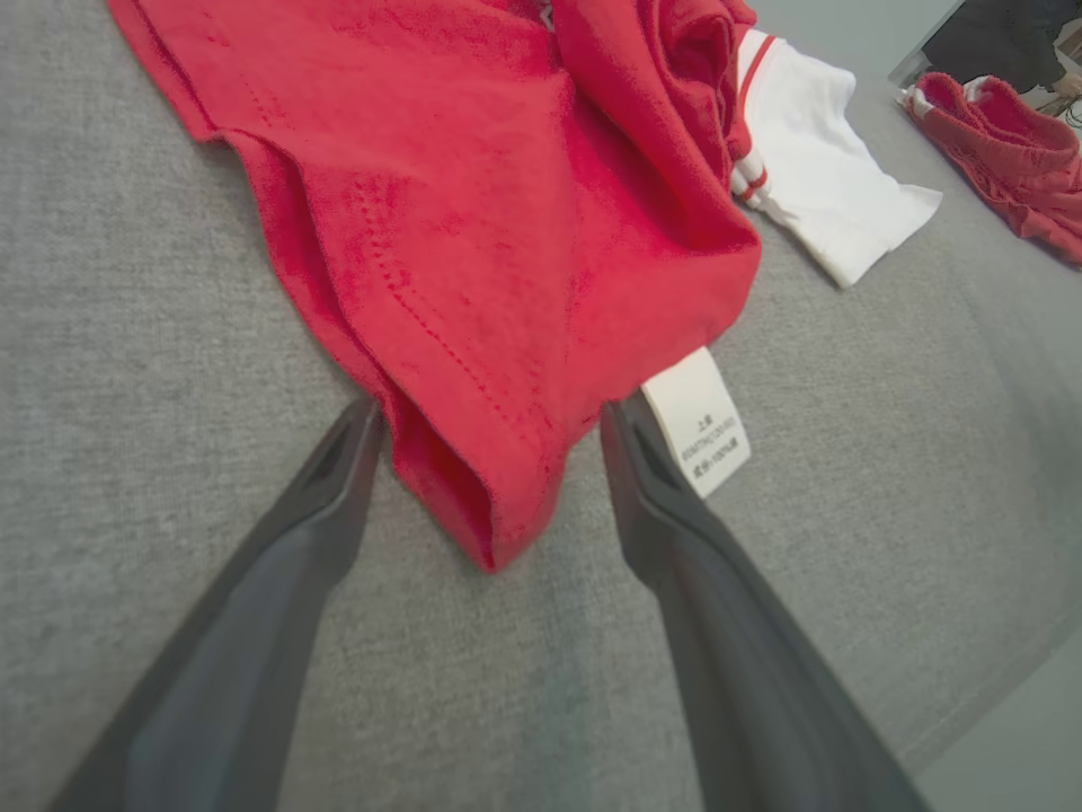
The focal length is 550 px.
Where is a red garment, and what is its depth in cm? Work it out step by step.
Pixel: (1011, 144)
Edge pixels: (985, 199), (1064, 123)
Span in the image = √((1064 − 985)² + (199 − 123)²) = 110 px
Actual span ≈ 6.8 cm
Depth = focal length × actual span / span in the image = 550 × 6.8 / 110 = 34.0 cm
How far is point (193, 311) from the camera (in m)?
0.10
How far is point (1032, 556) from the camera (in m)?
0.18
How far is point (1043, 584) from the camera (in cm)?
18.3
